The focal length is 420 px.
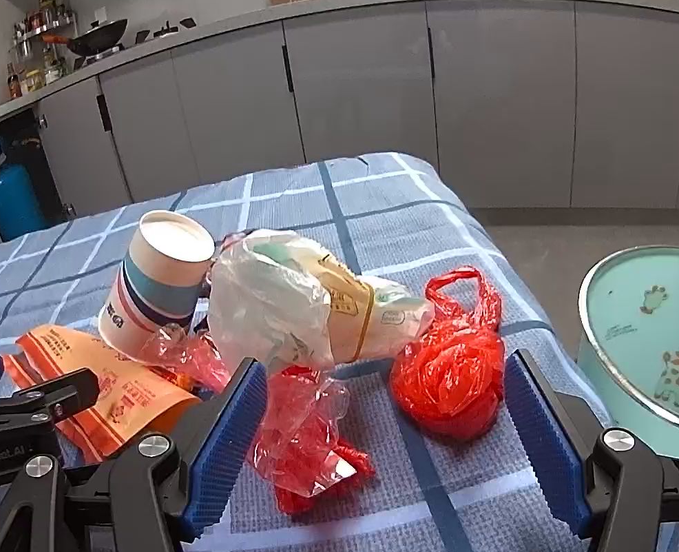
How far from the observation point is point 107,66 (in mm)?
1284

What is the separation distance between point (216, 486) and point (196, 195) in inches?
20.69

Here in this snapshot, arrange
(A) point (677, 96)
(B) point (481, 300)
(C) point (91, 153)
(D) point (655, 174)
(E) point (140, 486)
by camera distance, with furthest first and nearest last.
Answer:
(C) point (91, 153)
(D) point (655, 174)
(A) point (677, 96)
(B) point (481, 300)
(E) point (140, 486)

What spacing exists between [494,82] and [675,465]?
3.928 feet

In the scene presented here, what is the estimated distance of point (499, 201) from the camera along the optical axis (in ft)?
4.113

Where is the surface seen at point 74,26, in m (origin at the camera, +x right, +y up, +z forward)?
(-1.544, 1.353, 1.745)

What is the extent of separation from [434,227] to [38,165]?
199.6cm

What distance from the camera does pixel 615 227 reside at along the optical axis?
1191 mm

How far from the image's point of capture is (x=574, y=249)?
114.8cm

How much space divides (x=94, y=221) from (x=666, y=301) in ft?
2.407

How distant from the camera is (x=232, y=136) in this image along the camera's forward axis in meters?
1.341

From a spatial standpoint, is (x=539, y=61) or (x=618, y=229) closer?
(x=539, y=61)

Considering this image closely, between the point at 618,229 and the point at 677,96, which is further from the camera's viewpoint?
the point at 618,229

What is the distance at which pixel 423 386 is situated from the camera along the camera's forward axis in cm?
19.4

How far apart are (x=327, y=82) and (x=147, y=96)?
0.683 m

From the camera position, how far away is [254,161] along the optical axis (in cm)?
138.1

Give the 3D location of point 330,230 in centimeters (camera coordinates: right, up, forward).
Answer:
(-0.9, 4.5, 41.9)

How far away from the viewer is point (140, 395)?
0.191 m

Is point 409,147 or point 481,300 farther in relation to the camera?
point 409,147

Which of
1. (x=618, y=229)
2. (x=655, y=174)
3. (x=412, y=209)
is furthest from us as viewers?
(x=618, y=229)

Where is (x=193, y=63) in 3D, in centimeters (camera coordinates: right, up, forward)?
(-50.0, 68.9, 122.1)

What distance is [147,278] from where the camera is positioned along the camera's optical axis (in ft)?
0.765

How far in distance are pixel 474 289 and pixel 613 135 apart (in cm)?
110.0
